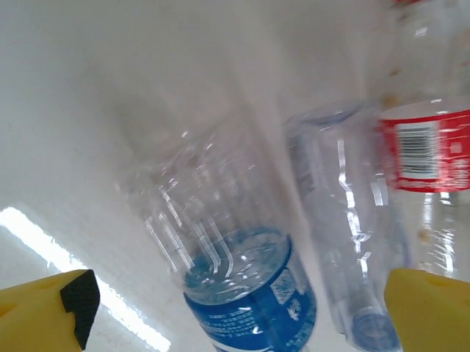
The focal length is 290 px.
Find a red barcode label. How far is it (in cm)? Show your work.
Location: (429, 147)
Opposite edges: (426, 117), (433, 192)
Apparent span = √((433 - 426)² + (192 - 117)²) = 75 px
True span ≈ 4.4 cm
Depth = focal length × true span / apparent span = 290 × 4.4 / 75 = 17.0 cm
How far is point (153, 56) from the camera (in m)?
0.153
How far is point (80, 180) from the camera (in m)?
0.152
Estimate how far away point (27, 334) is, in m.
0.065
